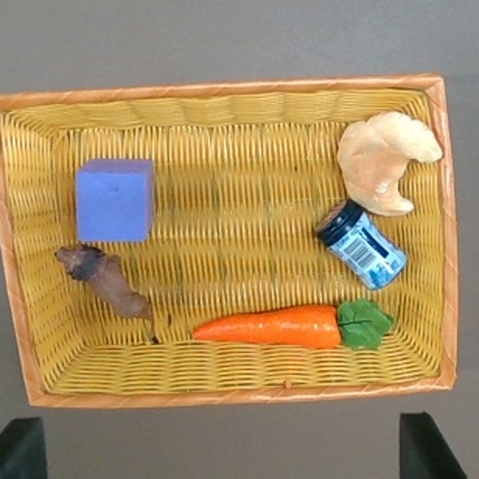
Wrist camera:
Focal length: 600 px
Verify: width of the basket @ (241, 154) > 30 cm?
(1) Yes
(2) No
1
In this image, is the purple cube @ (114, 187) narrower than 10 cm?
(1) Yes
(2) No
1
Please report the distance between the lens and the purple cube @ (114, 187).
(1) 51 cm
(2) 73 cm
1
